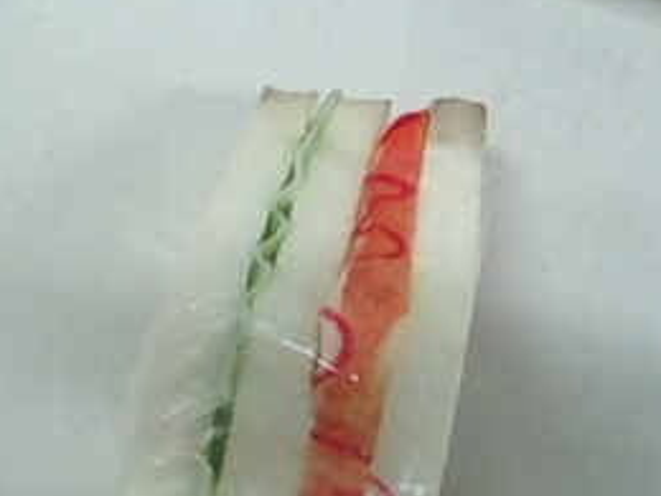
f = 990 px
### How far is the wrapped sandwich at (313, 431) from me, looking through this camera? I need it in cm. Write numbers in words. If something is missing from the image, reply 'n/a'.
Fourteen centimetres

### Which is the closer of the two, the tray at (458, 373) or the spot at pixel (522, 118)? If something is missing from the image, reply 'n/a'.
n/a

